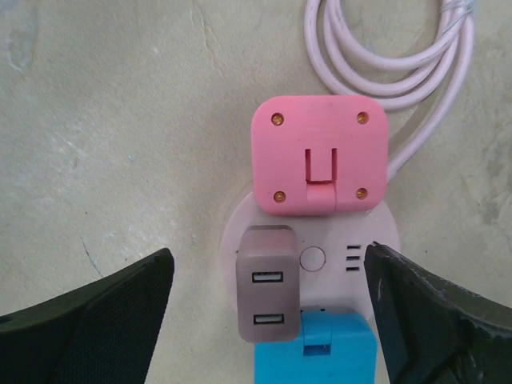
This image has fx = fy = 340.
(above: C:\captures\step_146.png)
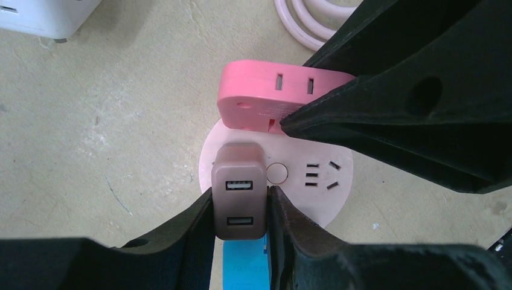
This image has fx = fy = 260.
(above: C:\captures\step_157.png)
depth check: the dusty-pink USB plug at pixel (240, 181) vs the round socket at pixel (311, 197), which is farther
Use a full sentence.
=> Ranking the dusty-pink USB plug at pixel (240, 181) and the round socket at pixel (311, 197) by depth, the farther comes out as the round socket.
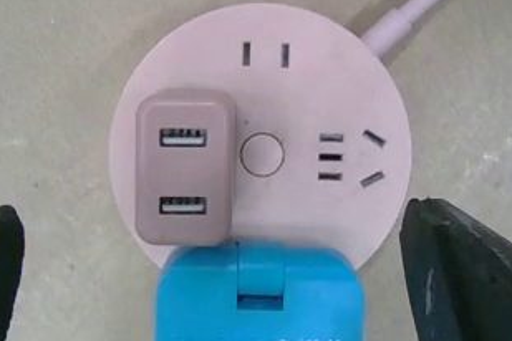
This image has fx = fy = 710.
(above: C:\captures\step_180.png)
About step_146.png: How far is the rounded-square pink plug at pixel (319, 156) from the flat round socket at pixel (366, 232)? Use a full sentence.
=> The rounded-square pink plug at pixel (319, 156) and the flat round socket at pixel (366, 232) sit about 0.054 m from each other.
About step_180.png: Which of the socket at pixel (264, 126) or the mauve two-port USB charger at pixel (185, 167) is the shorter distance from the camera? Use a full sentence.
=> Of the socket at pixel (264, 126) and the mauve two-port USB charger at pixel (185, 167), the camera is closer to the mauve two-port USB charger.
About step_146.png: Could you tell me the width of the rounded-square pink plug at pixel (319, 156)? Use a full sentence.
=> To fit around the rounded-square pink plug at pixel (319, 156), the fingers should spread 0.064 m.
